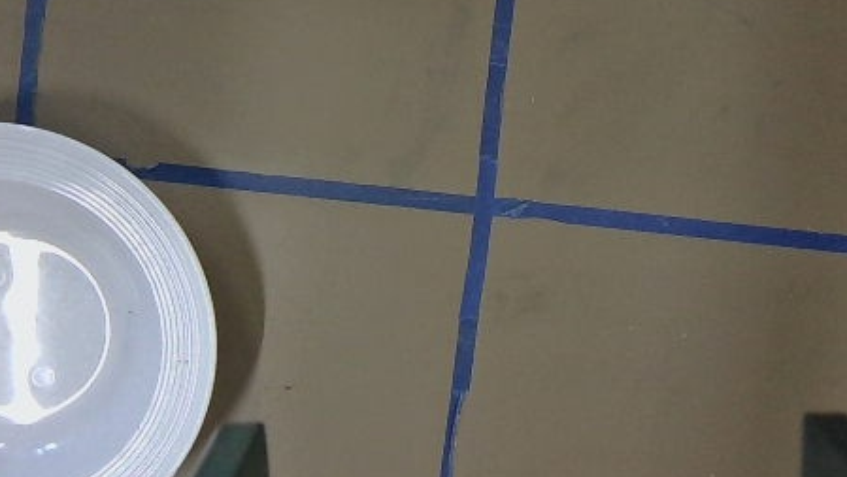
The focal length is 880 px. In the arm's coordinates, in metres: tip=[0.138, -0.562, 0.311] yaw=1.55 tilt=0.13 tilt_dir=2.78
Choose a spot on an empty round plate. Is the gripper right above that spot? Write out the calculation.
Empty round plate: pixel (16, 368)
Where the gripper would land: (464, 236)
Gap right in the picture: about -0.240 m
Gap up in the picture: about -0.064 m
Picture right, in the arm's axes = (cos(yaw), sin(yaw)) = (cos(1.55), sin(1.55)) = (0.021, 1.000)
Picture up, in the arm's axes = (-sin(yaw), cos(yaw)) = (-1.000, 0.021)
Move = gap right * picture right + gap up * picture up = -0.240 * (0.021, 1.000) + (-0.064) * (-1.000, 0.021) = (0.059, -0.241) m
Target = tip + move = (0.138, -0.562) + (0.059, -0.241) = (0.197, -0.803) m
Length of the move = sqrt(0.059^2 + (-0.241)^2) = 0.248 m
Lined up (within 0.02 m)? 0.248 >= 0.02, so no
